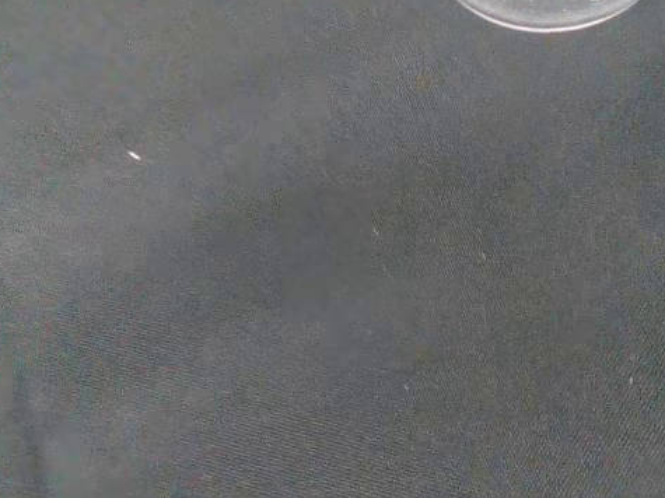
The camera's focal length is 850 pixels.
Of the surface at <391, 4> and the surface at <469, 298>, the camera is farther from the surface at <391, 4>.
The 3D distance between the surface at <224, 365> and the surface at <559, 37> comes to 11.9 cm.
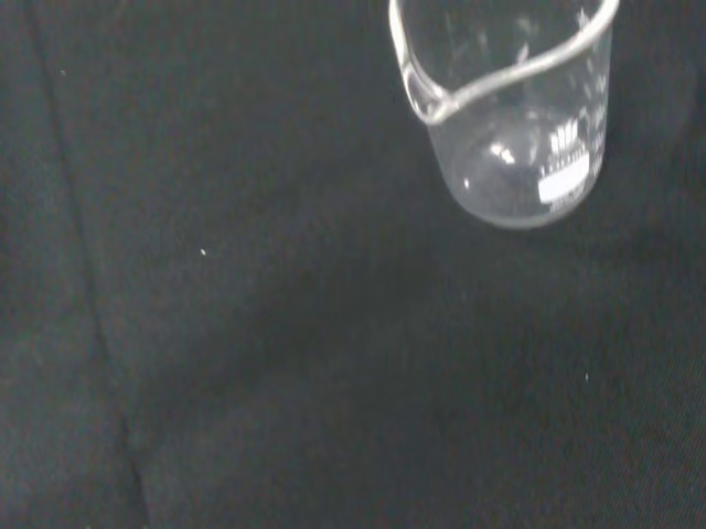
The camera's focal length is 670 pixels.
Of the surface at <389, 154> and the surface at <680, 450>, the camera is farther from the surface at <389, 154>.
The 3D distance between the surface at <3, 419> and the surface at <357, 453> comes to 12.9 cm.
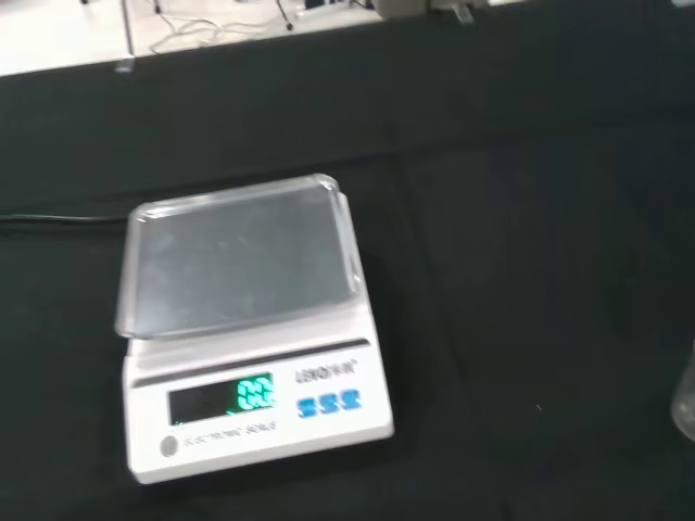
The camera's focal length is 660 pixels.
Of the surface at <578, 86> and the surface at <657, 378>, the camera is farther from the surface at <578, 86>.
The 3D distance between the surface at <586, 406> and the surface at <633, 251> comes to 18.5 cm.
